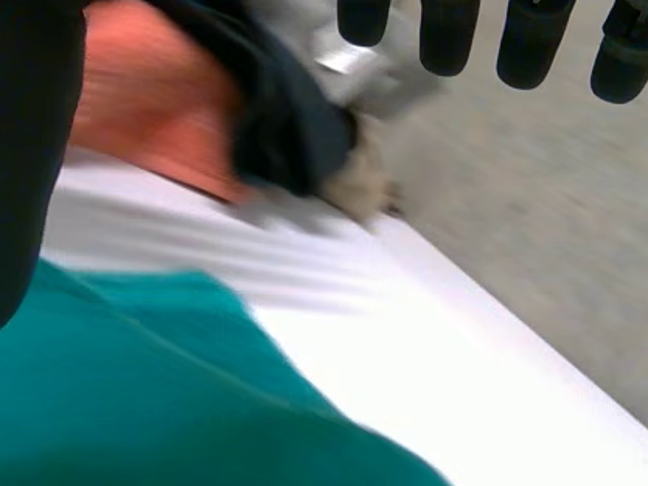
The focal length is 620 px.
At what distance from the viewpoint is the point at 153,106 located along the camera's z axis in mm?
426

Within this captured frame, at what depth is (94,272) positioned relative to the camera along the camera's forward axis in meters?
0.30

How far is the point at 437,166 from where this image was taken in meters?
0.82

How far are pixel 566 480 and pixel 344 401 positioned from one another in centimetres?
16.6

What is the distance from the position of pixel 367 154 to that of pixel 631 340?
13.00 inches

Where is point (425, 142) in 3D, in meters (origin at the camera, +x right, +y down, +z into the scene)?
(0.137, -0.135, 0.839)

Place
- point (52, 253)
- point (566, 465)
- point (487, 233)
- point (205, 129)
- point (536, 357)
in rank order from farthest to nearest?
point (487, 233)
point (536, 357)
point (205, 129)
point (566, 465)
point (52, 253)

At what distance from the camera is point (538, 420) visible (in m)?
0.44

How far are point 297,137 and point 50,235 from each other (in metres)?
0.20

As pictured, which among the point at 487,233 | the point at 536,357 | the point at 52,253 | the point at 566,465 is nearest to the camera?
the point at 52,253

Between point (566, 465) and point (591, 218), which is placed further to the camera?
point (591, 218)

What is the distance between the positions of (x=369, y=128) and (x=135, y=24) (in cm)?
25.4

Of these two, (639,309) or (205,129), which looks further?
(639,309)

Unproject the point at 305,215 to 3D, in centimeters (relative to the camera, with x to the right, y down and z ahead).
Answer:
(-1.7, -2.5, 57.4)

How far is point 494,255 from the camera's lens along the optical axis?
0.74 m

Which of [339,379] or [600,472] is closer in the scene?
[339,379]

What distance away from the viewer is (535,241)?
0.70 meters

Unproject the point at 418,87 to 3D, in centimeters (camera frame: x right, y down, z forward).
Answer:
(9.1, -14.8, 59.6)

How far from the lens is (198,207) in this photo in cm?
44.8

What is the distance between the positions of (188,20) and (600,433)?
449mm

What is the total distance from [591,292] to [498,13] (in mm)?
377

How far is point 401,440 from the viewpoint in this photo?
31.1 centimetres

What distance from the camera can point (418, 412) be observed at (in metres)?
0.35
